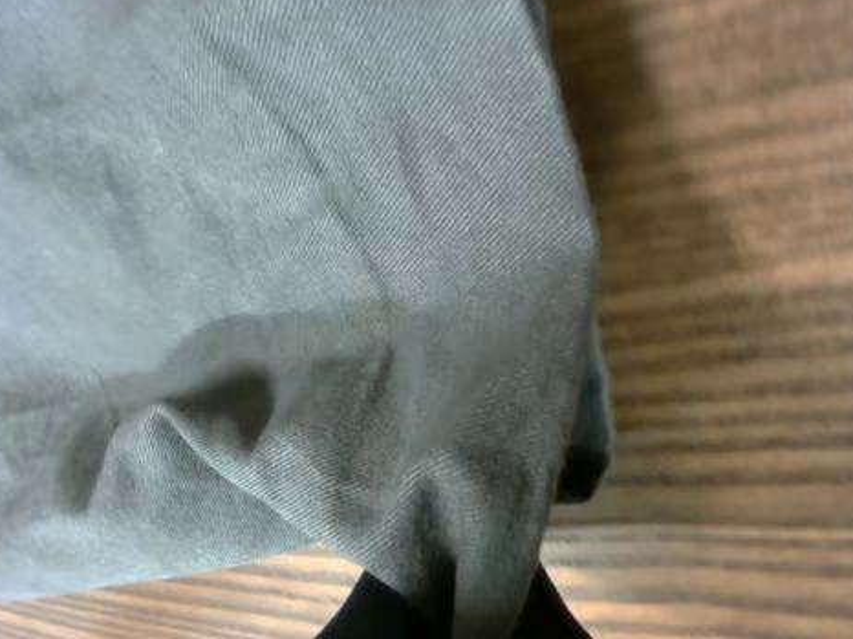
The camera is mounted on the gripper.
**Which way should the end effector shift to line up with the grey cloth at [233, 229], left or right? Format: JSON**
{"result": "left"}

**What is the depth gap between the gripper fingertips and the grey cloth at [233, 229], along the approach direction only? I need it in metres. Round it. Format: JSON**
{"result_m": 0.04}

